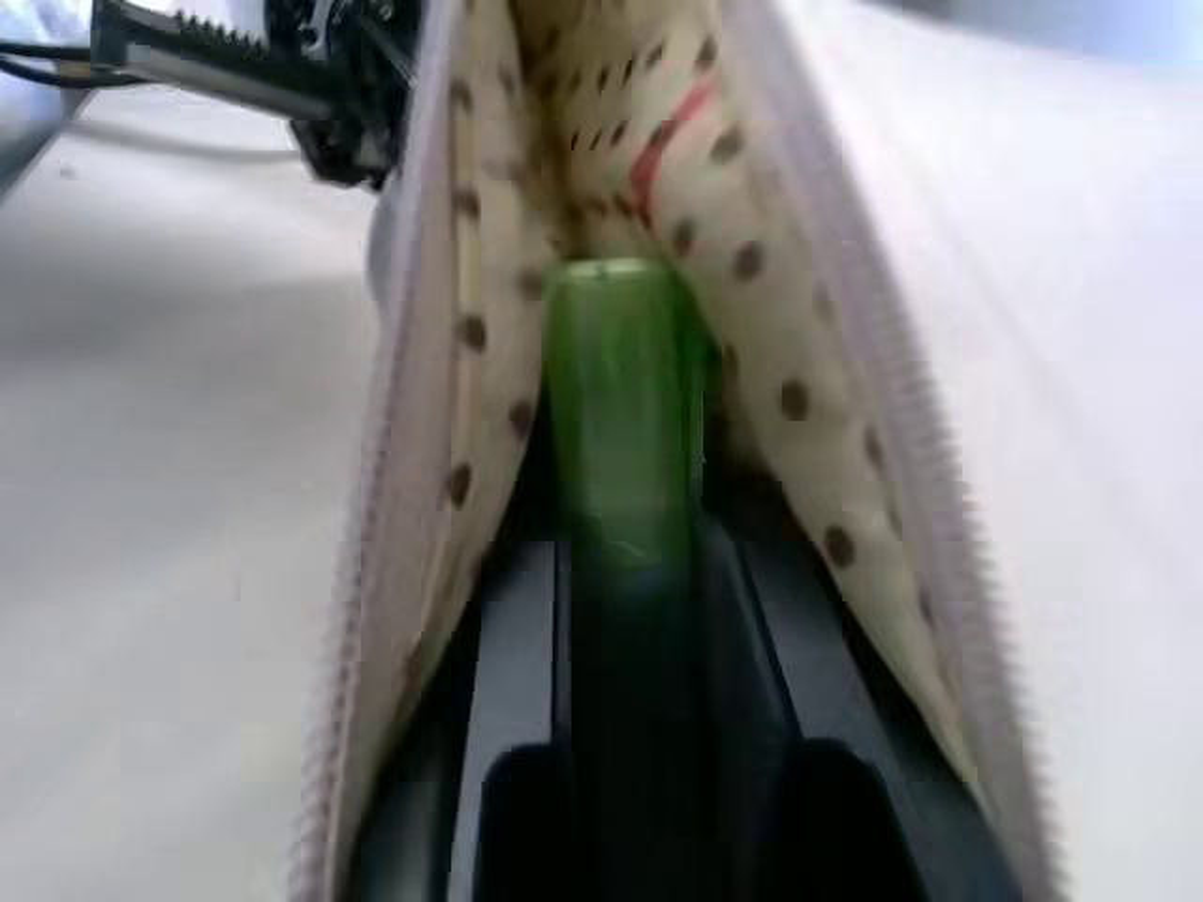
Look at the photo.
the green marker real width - 15mm
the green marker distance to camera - 75mm
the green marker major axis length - 31mm
